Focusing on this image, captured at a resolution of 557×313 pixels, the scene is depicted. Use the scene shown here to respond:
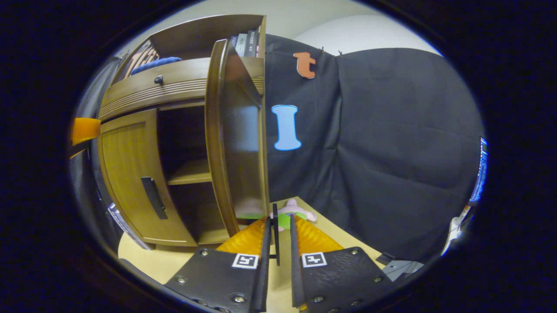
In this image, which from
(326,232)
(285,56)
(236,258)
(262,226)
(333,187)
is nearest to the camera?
(236,258)

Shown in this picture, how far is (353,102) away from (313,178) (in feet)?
2.317

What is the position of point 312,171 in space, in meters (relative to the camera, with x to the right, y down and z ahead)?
(0.242, 0.099, 0.975)

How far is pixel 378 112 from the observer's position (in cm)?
67.6

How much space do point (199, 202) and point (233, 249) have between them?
686mm

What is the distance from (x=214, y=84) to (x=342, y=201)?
1204 mm

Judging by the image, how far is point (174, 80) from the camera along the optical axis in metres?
0.210

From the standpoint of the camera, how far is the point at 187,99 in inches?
9.47

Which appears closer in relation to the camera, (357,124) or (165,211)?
(165,211)

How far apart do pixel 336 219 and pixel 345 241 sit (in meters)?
0.727

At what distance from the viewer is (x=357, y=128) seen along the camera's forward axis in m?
0.833

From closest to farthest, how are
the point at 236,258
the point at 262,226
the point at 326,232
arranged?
the point at 236,258 < the point at 262,226 < the point at 326,232

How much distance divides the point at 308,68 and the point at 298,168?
0.833 meters

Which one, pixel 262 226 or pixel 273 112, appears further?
pixel 273 112

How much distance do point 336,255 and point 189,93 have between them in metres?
0.379

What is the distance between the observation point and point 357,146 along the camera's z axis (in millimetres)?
843

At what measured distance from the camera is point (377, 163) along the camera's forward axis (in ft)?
2.357

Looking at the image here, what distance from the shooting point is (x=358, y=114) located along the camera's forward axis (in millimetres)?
811

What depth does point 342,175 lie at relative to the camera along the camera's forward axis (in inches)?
39.22

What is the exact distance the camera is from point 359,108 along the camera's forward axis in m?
0.792

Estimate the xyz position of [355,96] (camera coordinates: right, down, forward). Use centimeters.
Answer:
(55.6, -51.6, 80.0)

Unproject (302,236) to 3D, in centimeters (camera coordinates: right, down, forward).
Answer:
(2.0, 7.2, 9.8)

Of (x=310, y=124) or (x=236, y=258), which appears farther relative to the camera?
(x=310, y=124)
